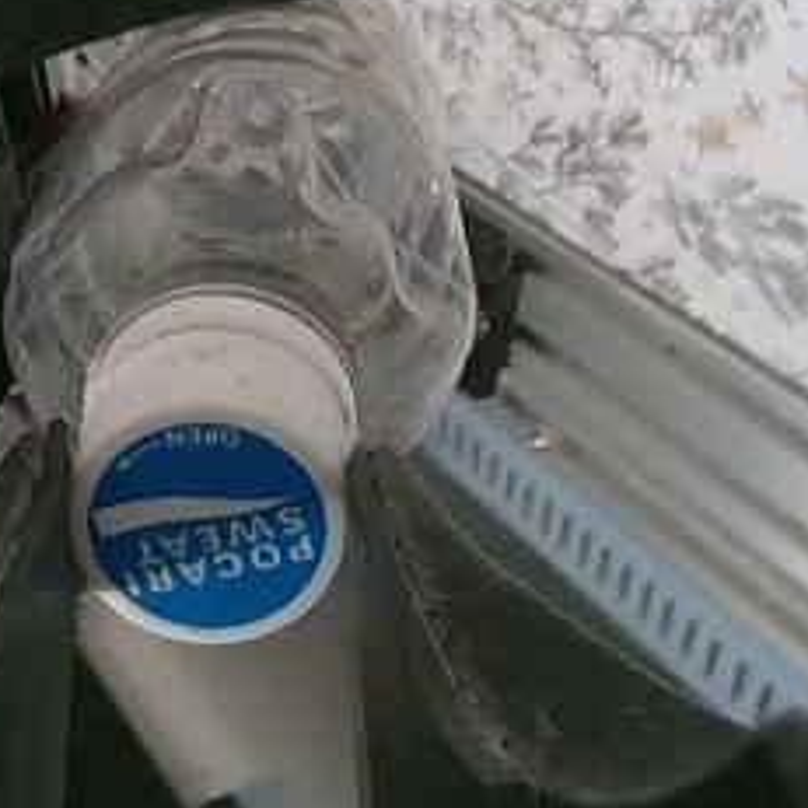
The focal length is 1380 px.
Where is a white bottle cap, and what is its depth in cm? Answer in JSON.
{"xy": [215, 431], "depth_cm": 13.4}
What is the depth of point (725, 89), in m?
0.415
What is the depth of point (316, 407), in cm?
14.1
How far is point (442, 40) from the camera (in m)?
0.531
